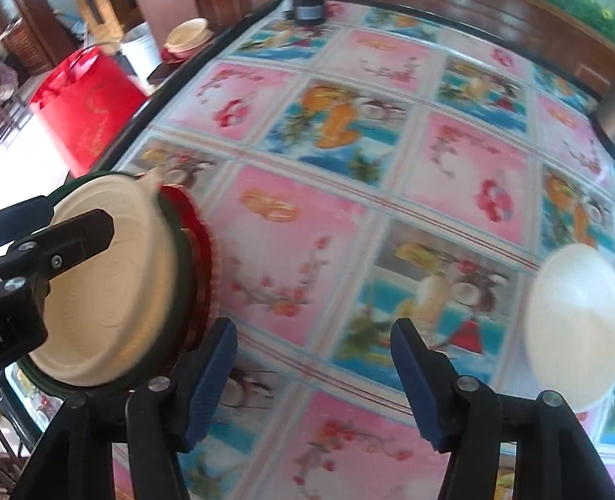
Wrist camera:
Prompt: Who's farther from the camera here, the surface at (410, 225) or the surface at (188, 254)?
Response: The surface at (410, 225)

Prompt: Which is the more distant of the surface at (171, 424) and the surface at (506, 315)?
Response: The surface at (506, 315)

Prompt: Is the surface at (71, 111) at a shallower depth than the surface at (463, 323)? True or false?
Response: False

